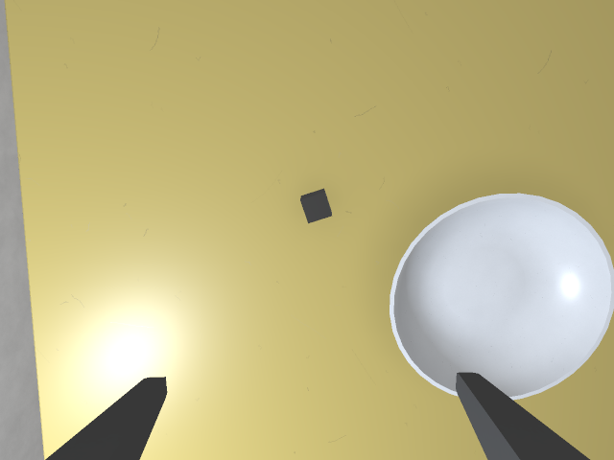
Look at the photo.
[request] Could you check which is nearer to the camera, the surface at (x=378, y=145) or the surface at (x=202, y=431)?
[reply] The surface at (x=378, y=145).
[request] camera to the bowl at (x=503, y=294) distance pls
Report lengths in cm.
[reply] 36.0 cm.
[request] Checking: how far is the cube at (x=316, y=205) from my camera right now, in cm?
[reply] 33.3 cm.
[request] So how far away from us is the surface at (x=179, y=308) in this picture, in cm?
[reply] 37.4 cm.
[request] I need to know which is nearer the camera, the surface at (x=31, y=371) or the surface at (x=610, y=267).
[reply] The surface at (x=610, y=267).
[request] distance from camera to the surface at (x=58, y=99), in cm?
[reply] 33.8 cm.
[request] Checking: how far is the surface at (x=423, y=315) from my camera right now, in cm?
[reply] 36.0 cm.
